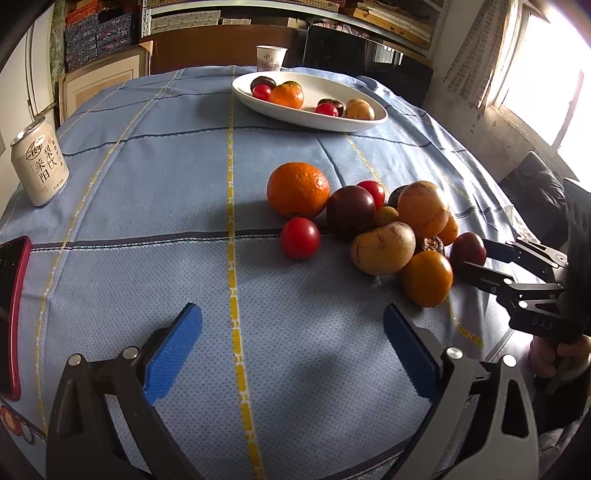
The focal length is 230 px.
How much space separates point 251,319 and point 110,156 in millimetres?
254

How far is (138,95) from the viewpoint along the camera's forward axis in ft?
1.042

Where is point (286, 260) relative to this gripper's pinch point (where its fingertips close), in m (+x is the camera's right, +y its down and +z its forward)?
(-0.004, -0.023, 0.023)

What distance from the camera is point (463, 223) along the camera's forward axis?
9.04 inches

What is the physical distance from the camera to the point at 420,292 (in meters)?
0.130

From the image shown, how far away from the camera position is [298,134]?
0.869 ft

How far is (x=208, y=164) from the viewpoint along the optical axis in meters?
0.203

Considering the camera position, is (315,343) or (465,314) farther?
(465,314)

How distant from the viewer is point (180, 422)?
0.260ft

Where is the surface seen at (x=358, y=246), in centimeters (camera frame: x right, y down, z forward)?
(4.3, 0.2, 14.3)

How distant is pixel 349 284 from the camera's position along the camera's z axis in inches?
5.89

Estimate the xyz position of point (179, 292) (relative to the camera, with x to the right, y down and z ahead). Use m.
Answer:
(-0.069, 0.030, 0.126)

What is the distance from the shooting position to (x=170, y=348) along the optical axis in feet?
0.250

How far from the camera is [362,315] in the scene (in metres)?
0.136

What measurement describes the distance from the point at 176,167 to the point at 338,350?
0.210m

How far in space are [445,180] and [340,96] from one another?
0.259 m

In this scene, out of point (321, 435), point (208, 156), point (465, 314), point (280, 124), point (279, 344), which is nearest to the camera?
point (321, 435)

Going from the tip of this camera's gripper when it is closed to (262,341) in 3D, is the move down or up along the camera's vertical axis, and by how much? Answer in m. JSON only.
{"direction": "down", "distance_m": 0.019}

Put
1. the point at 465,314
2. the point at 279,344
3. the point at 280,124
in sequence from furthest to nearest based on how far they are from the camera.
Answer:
the point at 280,124 → the point at 465,314 → the point at 279,344

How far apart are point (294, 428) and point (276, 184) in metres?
0.149

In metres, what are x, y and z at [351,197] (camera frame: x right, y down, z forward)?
(0.041, -0.032, 0.154)

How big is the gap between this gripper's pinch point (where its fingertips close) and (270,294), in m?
0.015

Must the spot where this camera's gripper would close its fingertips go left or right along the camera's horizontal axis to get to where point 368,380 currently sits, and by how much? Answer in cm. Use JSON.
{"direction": "right", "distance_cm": 4.4}

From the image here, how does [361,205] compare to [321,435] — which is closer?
[321,435]

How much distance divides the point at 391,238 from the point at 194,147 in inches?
8.44

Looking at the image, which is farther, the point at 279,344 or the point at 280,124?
the point at 280,124
